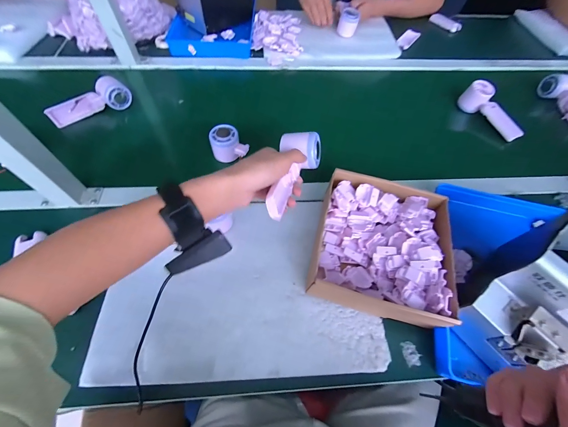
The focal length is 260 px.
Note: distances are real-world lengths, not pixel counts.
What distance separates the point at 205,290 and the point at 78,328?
183 mm

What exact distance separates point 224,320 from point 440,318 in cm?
29.8

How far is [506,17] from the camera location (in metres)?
0.977

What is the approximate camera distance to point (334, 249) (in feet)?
1.348

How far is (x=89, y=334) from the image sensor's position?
0.365 metres

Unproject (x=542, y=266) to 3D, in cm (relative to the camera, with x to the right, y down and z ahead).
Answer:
(28.9, 5.9, 29.3)

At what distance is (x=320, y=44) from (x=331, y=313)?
77.4cm

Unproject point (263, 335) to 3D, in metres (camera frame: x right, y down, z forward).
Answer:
(-0.029, 0.177, 0.378)

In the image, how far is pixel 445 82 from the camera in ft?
2.365

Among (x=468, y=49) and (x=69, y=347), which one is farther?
(x=468, y=49)

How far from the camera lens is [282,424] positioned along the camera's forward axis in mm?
443

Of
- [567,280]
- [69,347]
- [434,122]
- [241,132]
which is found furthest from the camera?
[241,132]

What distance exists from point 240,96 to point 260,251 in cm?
62.6

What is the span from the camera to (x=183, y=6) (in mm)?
770

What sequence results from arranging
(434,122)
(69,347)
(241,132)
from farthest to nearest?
1. (241,132)
2. (434,122)
3. (69,347)

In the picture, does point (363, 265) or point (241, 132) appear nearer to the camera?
point (363, 265)

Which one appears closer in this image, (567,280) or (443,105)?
(567,280)

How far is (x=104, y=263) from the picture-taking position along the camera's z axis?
0.804 ft

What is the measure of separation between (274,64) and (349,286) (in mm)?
631

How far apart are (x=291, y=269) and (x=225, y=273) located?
0.102 meters

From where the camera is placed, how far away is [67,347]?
360 mm

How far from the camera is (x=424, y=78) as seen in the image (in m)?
0.755

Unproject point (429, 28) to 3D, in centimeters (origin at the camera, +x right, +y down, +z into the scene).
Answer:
(56.5, -71.8, 101.7)
